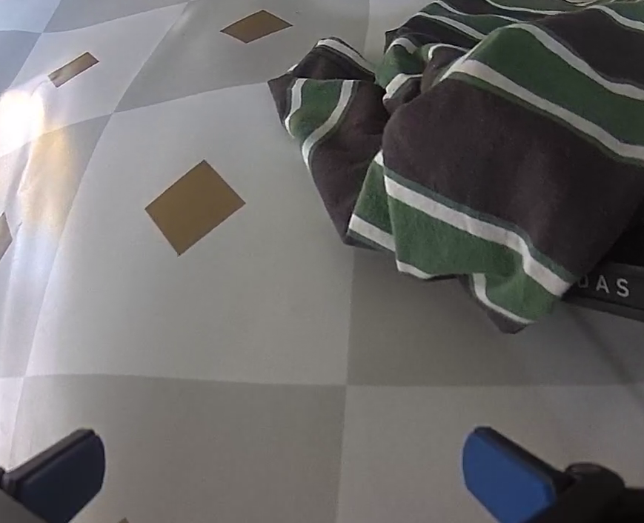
[request] i need the depth for the checkered table cover near (197, 329)
I need it in inches. Format: JSON
[reply] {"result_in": 9.5}
[request] What's the extra depth of point (64, 21) beyond point (58, 159) (inches)? Format: JSON
[reply] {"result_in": 6.2}
[request] Depth of point (405, 332) minus depth of point (497, 175) (inches)? Format: JSON
[reply] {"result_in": 2.5}
[request] How far back from the lens is point (261, 184) (inches)? Format: JSON
[reply] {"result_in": 11.1}
[request] Checking: how far is point (588, 428) from my camera right now (inches)? Format: JSON
[reply] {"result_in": 7.5}
